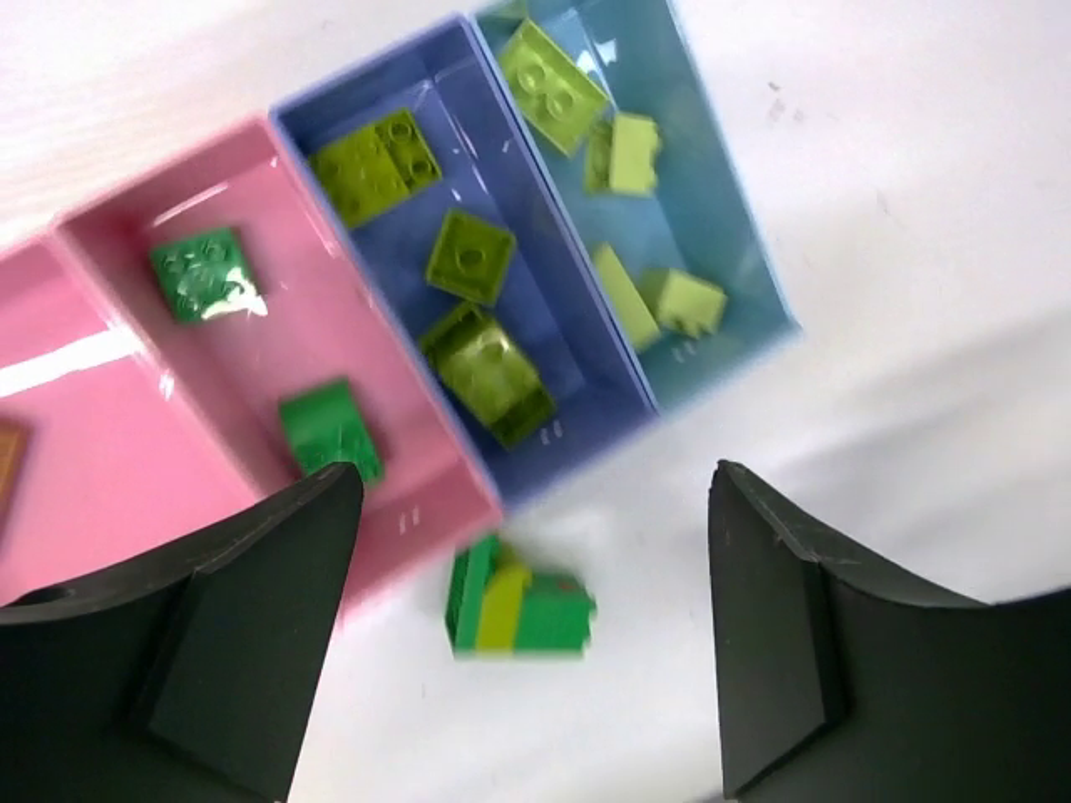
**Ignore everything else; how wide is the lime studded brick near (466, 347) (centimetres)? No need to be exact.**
3 cm

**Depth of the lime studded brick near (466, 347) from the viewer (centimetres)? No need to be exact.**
27 cm

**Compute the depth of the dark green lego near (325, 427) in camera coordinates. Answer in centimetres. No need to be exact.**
28 cm

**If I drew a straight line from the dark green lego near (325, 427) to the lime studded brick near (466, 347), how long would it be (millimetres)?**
72 mm

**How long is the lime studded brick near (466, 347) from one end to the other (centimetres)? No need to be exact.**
7 cm

